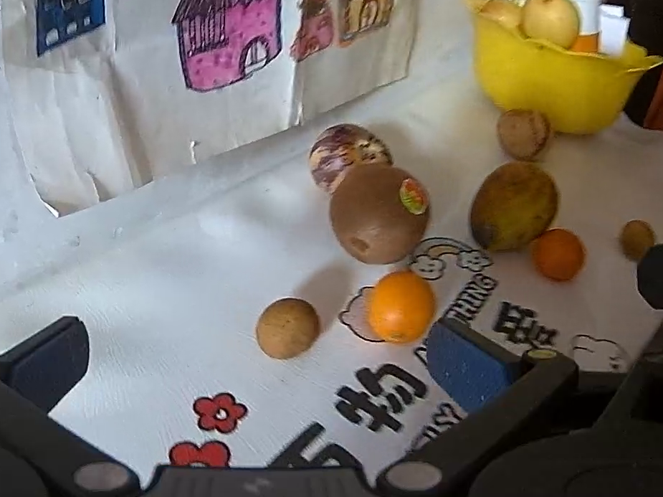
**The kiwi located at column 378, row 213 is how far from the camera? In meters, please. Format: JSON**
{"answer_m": 0.275}

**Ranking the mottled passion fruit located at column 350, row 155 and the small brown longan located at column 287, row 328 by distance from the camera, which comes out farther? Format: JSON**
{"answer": "mottled passion fruit"}

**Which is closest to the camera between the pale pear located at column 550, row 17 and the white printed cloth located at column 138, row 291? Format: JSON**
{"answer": "white printed cloth"}

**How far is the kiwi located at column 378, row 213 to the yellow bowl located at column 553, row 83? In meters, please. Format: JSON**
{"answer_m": 0.271}

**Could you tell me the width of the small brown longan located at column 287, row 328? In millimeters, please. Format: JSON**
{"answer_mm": 30}

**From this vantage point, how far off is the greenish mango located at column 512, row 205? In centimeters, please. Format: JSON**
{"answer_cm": 29.1}

